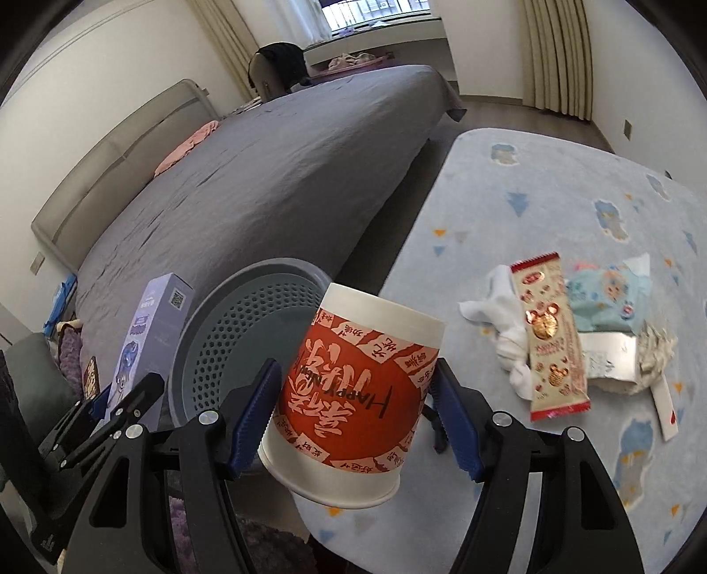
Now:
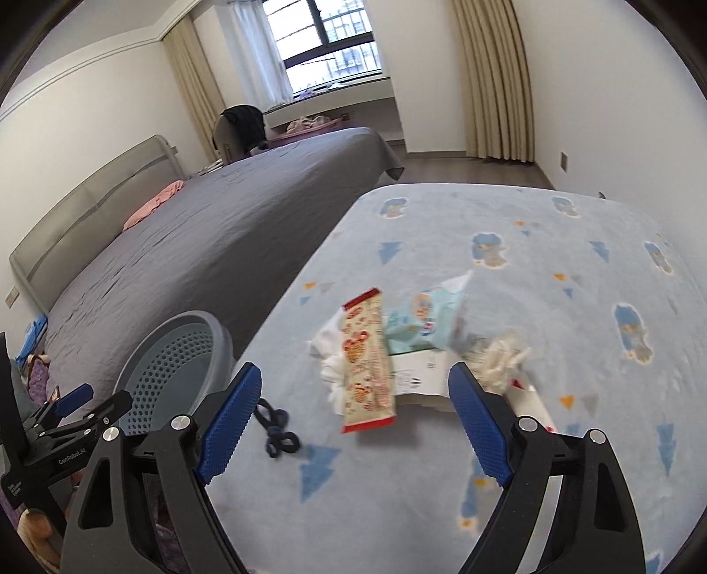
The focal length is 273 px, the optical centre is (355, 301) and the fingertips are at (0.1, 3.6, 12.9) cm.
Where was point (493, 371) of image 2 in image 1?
[660, 358]
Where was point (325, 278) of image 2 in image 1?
[456, 225]
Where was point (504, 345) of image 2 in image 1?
[655, 330]
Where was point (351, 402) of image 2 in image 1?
[542, 385]
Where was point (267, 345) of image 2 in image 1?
[403, 305]
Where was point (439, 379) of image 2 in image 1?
[631, 365]
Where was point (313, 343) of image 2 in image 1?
[478, 309]
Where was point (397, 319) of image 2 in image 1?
[584, 293]
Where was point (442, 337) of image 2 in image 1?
[639, 323]
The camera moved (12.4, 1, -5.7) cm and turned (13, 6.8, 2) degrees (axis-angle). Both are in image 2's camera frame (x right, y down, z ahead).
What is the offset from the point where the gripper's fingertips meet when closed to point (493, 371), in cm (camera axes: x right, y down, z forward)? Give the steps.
Same point in image 1: (660, 358)
Lens distortion: too large to triangulate
Estimated depth ≈ 17.3 cm
Right of the camera ≈ 9.9 cm
Down from the camera ≈ 5.0 cm
Offset = (right, down, depth) − fingertips = (9.9, 5.0, 17.3) − (0.1, 3.6, 12.9) = (9.8, 1.4, 4.4) cm
If I closed now, would that point be between the fingertips? no
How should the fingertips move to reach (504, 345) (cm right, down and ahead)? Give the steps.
Same point in image 1: (655, 330)
Lens distortion: too large to triangulate
Estimated depth ≈ 18.2 cm
Right of the camera ≈ 11.3 cm
Down from the camera ≈ 3.3 cm
Offset = (right, down, depth) − fingertips = (11.3, 3.3, 18.2) − (0.1, 3.6, 12.9) = (11.2, -0.3, 5.3) cm
If I closed now, would that point be between the fingertips? no
